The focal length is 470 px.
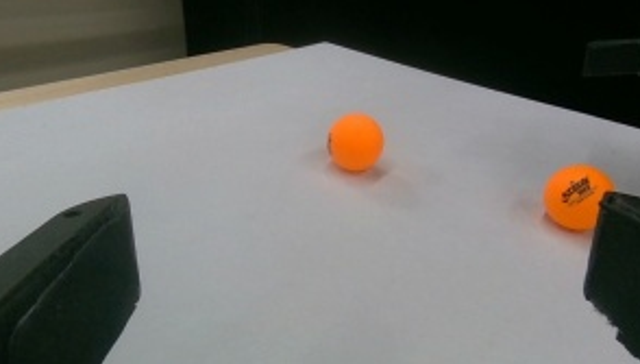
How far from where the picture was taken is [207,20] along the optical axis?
1.40 meters

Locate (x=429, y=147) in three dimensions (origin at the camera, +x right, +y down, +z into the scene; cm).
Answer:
(9.1, -2.9, 39.2)

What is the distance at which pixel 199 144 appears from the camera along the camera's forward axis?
0.35 metres

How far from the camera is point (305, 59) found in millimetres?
578

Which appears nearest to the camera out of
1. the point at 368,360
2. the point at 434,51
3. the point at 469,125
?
the point at 368,360

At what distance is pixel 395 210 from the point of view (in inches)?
11.91

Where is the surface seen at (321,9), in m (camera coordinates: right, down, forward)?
(0.002, -0.449, 1.232)

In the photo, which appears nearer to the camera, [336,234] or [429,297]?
[429,297]

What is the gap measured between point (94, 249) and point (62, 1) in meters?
1.68

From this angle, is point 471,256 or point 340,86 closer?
point 471,256

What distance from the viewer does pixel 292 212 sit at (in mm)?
289

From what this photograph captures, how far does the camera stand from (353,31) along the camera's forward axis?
3.831 feet

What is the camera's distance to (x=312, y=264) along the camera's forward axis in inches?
9.76

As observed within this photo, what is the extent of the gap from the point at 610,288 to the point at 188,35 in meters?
1.48

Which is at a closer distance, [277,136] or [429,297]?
[429,297]

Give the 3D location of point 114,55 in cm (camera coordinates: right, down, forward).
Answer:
(-72.2, -44.3, 164.1)

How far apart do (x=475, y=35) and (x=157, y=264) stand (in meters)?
0.86

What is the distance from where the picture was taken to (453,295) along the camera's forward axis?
0.24 metres

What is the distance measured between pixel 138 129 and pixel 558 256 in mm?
307

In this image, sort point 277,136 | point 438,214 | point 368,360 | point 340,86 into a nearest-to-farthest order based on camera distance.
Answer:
point 368,360
point 438,214
point 277,136
point 340,86

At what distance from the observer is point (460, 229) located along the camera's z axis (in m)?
0.29

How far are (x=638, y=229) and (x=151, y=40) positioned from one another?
1868mm

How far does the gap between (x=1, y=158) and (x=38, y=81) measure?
4.568 ft
